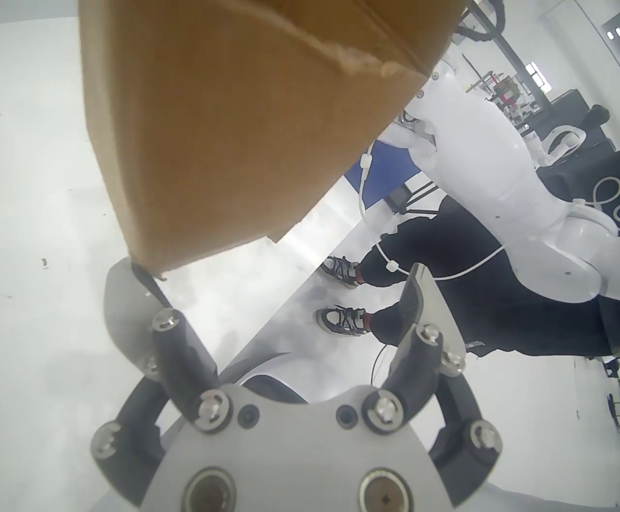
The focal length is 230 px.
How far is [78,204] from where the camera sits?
0.254 metres

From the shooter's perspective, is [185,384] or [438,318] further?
[438,318]

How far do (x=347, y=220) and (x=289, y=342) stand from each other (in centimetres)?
76.3

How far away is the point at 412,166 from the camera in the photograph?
52.6 centimetres

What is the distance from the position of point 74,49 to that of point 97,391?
1.597 ft

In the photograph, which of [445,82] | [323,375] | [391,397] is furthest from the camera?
[323,375]

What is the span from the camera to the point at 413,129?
244 millimetres

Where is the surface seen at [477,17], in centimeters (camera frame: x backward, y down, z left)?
(-107.1, -125.7, -93.4)

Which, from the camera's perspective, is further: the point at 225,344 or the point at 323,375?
the point at 323,375

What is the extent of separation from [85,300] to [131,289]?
21.8cm

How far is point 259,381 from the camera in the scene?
658mm

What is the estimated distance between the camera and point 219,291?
305 millimetres

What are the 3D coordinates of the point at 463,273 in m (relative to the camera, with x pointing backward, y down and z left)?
(-0.519, 0.040, -0.373)

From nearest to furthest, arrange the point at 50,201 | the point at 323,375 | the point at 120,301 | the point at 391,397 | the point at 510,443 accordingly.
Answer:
1. the point at 391,397
2. the point at 120,301
3. the point at 50,201
4. the point at 323,375
5. the point at 510,443

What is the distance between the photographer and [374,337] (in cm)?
132.8

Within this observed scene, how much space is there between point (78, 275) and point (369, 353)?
1310mm

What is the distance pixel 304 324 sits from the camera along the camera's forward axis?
1145 mm

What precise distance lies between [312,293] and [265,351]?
0.392 m

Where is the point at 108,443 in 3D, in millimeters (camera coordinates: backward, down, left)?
(-58, 51, 52)

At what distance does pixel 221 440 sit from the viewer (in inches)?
2.06

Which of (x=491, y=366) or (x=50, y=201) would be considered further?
(x=491, y=366)

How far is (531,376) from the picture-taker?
88.72 inches

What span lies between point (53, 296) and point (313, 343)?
1041 mm
